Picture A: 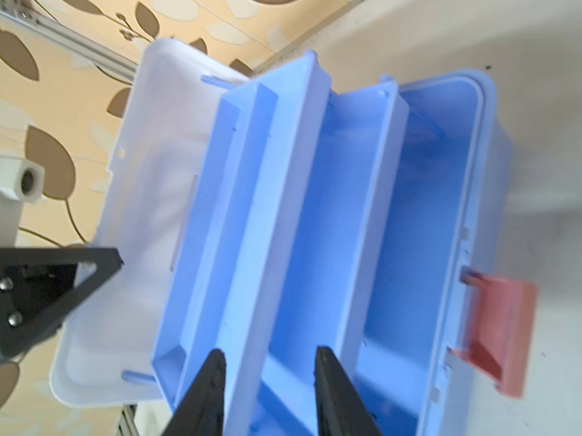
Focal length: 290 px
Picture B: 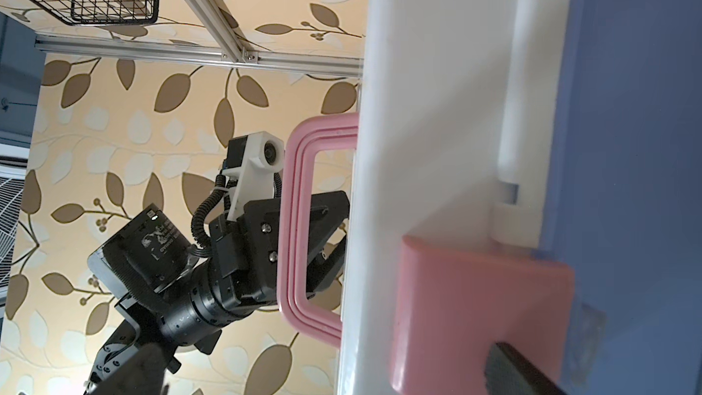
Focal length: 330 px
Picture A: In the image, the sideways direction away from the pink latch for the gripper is left.
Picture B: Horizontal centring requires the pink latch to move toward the left.
